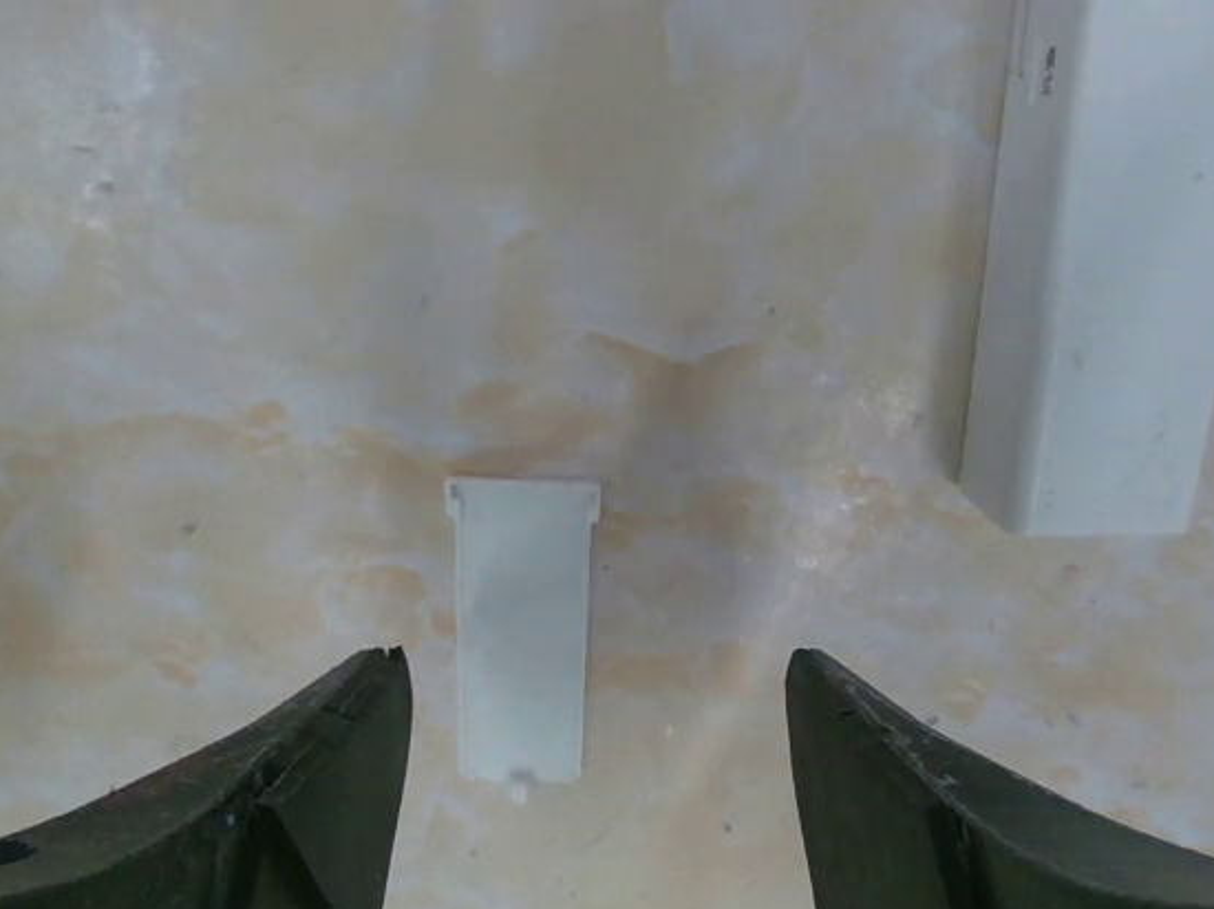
the slim white bar-shaped remote camera range (m): 0.13
depth of the flat white plastic cover (m): 0.18
